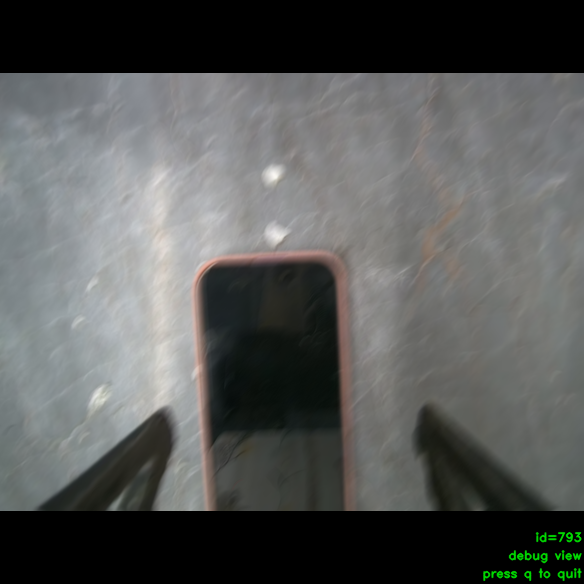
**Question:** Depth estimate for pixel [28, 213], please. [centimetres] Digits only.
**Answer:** 12.6

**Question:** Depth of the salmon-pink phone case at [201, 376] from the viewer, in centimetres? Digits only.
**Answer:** 12.6

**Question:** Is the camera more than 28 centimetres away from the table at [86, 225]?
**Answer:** No.

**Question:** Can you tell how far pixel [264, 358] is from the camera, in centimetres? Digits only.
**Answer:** 12.8

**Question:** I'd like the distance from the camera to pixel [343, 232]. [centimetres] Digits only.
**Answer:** 13.4

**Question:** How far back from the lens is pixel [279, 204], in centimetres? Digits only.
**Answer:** 13.1

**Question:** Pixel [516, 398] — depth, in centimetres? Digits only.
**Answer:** 14.5

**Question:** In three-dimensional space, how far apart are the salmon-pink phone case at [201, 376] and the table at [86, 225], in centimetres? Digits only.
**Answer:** 9.4

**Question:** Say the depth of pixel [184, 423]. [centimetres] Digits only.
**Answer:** 13.7

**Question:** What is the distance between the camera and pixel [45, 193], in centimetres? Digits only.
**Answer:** 12.5

